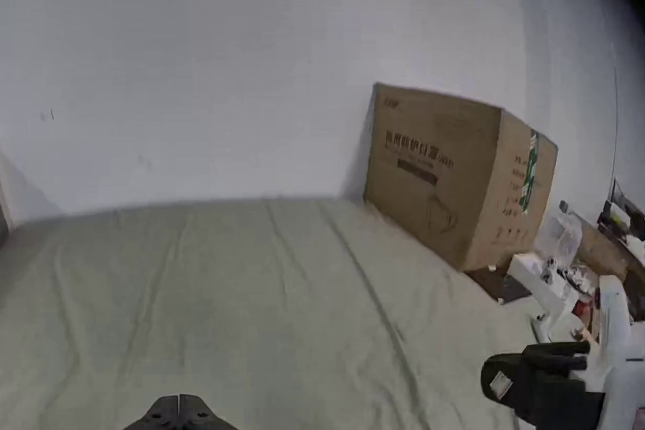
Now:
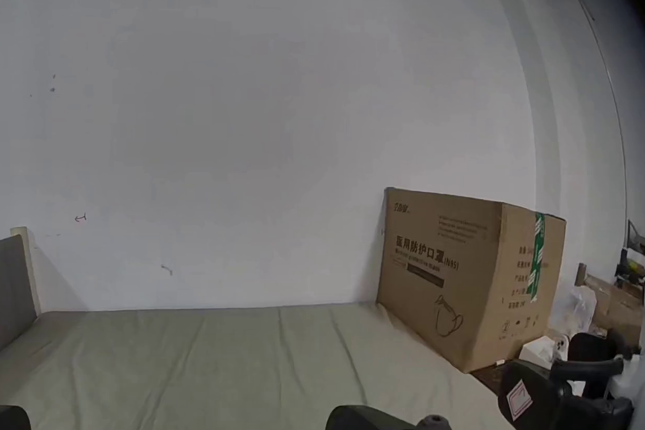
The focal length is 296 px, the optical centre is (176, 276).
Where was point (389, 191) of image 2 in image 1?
[378, 87]
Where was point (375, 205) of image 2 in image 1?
[364, 100]
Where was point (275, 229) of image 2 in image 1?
[260, 117]
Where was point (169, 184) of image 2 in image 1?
[144, 72]
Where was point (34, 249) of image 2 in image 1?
out of view
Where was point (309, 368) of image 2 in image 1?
[307, 256]
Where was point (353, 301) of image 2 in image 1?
[341, 196]
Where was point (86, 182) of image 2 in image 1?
[51, 78]
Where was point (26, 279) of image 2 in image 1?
out of view
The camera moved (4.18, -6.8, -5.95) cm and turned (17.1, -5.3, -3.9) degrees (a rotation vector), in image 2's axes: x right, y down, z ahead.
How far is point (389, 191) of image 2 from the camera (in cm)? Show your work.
Same point in image 1: (378, 87)
Lens distortion: too large to triangulate
Estimated depth: about 98.6 cm
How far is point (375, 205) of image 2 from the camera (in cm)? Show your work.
Same point in image 1: (364, 100)
Lens distortion: too large to triangulate
Estimated depth: about 102.0 cm
